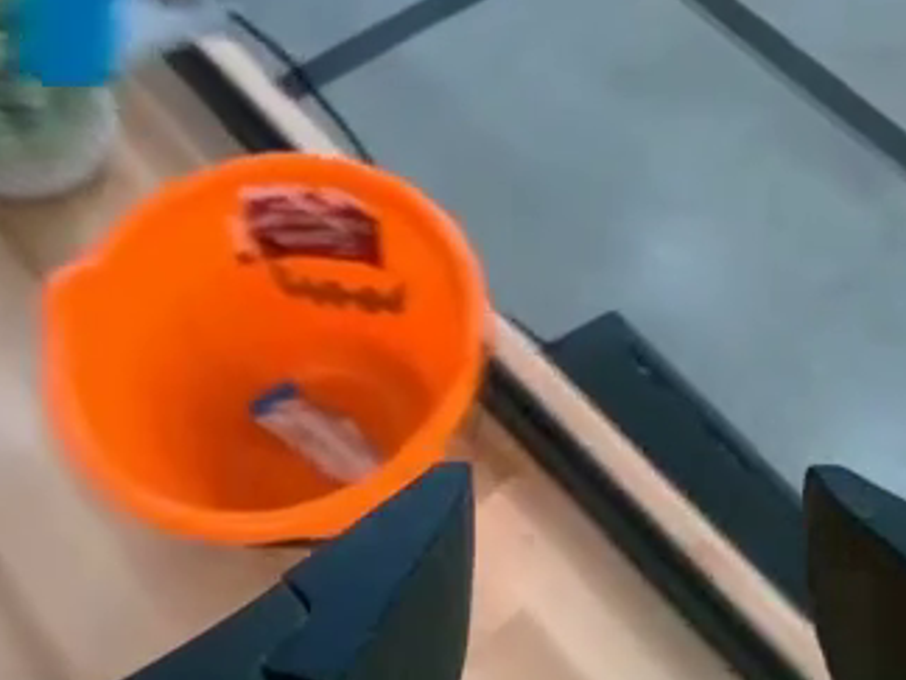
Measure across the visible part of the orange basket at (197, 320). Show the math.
True size: about 16.4 cm
Opposite edges: (97, 486), (440, 211)
Size in pixels = sqrt((440 - 97)^2 + (486 - 211)^2) = 440 px
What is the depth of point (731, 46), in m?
1.779
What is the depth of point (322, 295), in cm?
44.9
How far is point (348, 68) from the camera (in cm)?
170.7
